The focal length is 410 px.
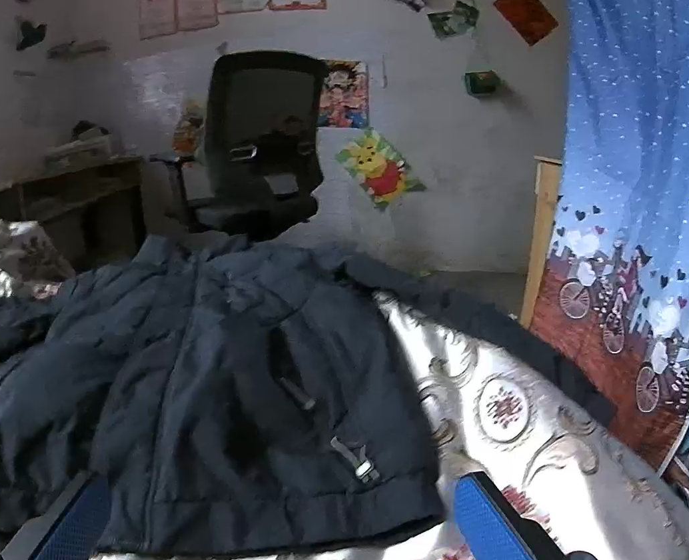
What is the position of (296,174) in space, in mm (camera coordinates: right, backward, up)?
(-148, -1327, 354)

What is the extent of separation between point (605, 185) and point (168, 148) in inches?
74.72

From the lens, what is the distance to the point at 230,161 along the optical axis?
1.17 m

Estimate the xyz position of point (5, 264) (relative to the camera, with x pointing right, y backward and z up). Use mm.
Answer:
(-712, -658, 72)

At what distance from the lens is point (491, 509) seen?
86 millimetres

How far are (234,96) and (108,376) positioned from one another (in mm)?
990

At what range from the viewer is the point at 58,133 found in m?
1.59

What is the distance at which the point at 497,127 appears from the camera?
2046 millimetres

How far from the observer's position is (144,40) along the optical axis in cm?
168.4

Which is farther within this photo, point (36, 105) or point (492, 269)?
point (492, 269)

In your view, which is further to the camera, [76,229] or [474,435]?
[76,229]

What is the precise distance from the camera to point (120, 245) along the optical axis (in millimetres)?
1987

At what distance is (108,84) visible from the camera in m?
1.72

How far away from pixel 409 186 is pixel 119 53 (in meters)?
1.68

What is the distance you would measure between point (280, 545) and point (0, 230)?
894 mm

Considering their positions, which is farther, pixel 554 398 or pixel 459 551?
pixel 554 398

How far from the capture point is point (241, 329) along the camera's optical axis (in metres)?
0.43
